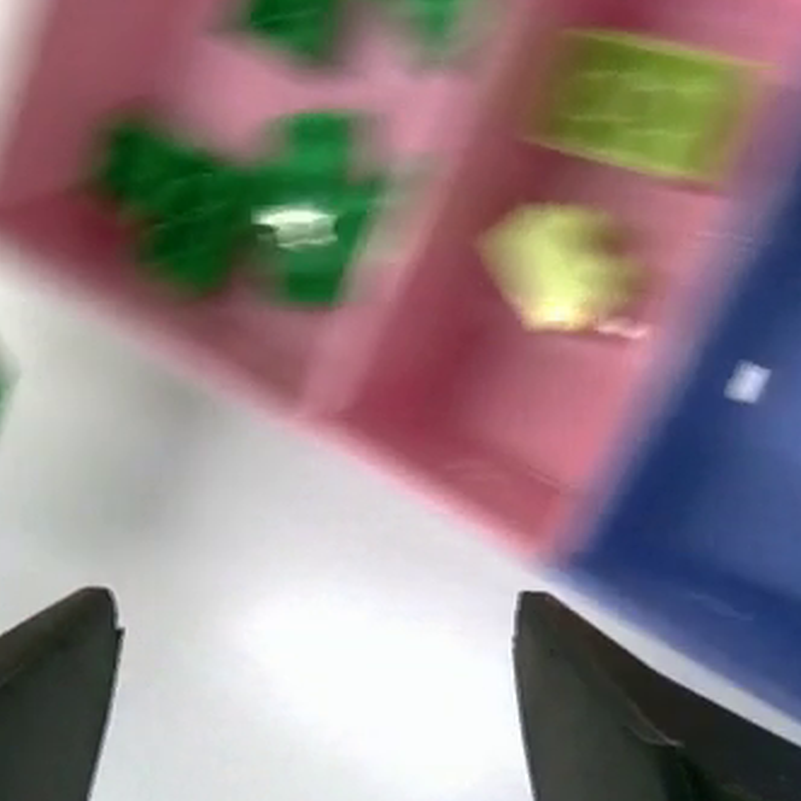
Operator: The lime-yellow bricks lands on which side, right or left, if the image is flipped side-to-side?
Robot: Left
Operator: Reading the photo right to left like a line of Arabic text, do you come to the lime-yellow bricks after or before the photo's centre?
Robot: Before
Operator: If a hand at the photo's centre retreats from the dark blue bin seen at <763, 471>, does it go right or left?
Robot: Left
